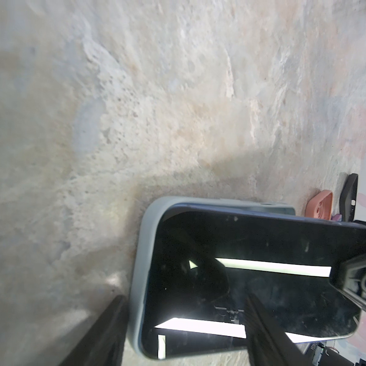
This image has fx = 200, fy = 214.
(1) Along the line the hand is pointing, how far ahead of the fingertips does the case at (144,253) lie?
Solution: 0.9 cm.
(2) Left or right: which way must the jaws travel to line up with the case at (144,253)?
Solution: Left, judging by the image.
